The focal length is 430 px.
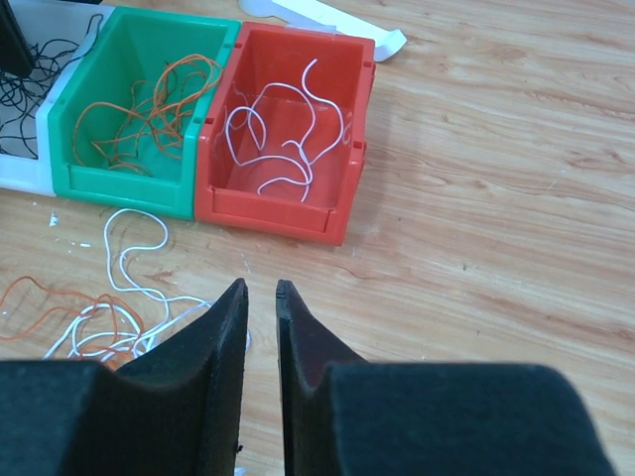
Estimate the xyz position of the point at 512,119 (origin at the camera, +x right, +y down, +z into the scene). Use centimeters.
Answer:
(19.5, -12.0, 44.5)

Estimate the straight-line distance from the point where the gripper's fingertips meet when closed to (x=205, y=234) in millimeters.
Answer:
225

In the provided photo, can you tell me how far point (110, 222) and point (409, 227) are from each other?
26.0cm

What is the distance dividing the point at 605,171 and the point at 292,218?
30.6 centimetres

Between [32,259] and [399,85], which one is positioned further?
[399,85]

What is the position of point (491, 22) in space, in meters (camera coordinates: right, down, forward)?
(0.205, -0.256, 0.519)

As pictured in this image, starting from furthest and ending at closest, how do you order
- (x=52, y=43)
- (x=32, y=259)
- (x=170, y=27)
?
(x=52, y=43) → (x=170, y=27) → (x=32, y=259)

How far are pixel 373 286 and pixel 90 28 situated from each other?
1.169 ft

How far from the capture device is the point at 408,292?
1.140ft

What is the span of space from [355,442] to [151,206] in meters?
0.333

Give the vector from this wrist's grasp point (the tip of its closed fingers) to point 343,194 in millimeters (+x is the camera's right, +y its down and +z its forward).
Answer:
(37, -50, 169)

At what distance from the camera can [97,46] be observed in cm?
35.0

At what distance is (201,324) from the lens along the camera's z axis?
9.9 cm

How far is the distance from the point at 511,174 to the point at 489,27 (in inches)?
8.47

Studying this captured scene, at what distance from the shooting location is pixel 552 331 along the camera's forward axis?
0.340 metres

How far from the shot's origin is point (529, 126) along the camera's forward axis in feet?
1.451

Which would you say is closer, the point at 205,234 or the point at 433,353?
the point at 433,353

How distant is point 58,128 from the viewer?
1.027 ft

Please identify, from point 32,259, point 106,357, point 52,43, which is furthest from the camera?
point 52,43

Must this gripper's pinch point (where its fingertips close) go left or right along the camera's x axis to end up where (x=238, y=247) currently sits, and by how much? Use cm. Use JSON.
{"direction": "left", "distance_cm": 4.8}

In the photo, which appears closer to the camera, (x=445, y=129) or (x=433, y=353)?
(x=433, y=353)

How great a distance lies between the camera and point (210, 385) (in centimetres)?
7.0

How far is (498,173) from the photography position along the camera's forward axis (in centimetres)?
41.1

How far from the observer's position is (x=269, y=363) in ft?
1.023

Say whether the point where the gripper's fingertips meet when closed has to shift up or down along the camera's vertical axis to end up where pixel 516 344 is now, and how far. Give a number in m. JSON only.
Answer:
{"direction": "down", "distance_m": 0.061}

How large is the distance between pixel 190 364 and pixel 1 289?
34.0 cm

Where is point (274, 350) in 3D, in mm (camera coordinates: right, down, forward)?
(-33, 84, 316)
